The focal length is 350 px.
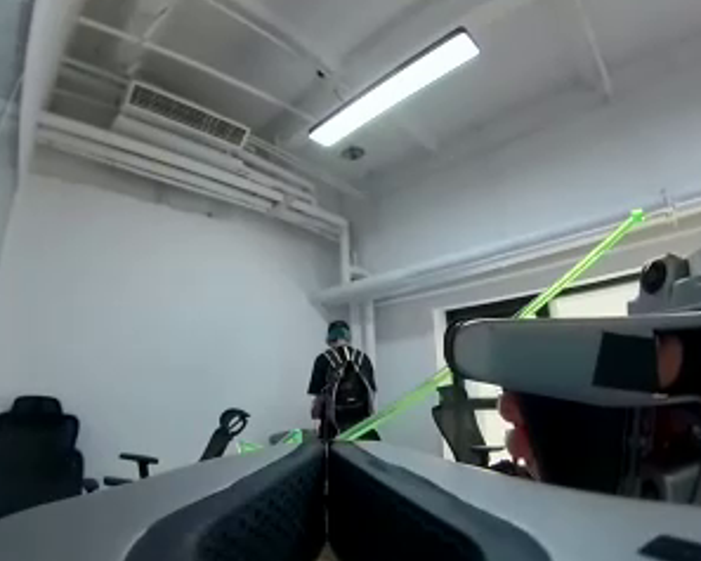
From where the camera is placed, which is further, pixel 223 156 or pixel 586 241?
pixel 223 156

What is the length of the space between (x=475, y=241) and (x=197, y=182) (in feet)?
7.694

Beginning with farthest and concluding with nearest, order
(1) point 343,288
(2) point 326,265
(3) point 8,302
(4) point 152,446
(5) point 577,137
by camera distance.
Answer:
(2) point 326,265 > (1) point 343,288 > (5) point 577,137 > (4) point 152,446 > (3) point 8,302

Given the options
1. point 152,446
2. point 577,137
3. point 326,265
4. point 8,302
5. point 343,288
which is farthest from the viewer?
point 326,265

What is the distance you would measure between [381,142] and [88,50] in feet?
8.452

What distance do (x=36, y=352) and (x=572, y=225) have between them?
3462 millimetres

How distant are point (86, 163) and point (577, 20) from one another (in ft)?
12.263

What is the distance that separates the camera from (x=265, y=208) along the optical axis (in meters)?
3.042

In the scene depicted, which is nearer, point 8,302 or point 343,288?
point 8,302

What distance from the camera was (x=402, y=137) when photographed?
10.450 feet

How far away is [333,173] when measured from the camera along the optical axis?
12.018 feet

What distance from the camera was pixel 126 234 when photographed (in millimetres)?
2375

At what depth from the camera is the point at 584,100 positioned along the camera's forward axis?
2450 millimetres

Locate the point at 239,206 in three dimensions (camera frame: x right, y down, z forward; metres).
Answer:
(-1.056, -0.710, 3.245)

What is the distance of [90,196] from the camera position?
2216mm

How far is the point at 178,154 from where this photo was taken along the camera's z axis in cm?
230.5

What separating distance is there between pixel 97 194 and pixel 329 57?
201.2 centimetres

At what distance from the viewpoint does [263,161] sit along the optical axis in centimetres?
284.9

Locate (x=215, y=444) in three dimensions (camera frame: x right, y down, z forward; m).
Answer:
(-0.750, 0.937, 1.838)

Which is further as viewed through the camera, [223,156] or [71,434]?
[223,156]

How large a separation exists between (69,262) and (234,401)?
1.641 m

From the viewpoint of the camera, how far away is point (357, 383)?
2.500 metres

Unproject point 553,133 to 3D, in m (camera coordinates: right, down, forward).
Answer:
(1.695, -1.206, 2.614)
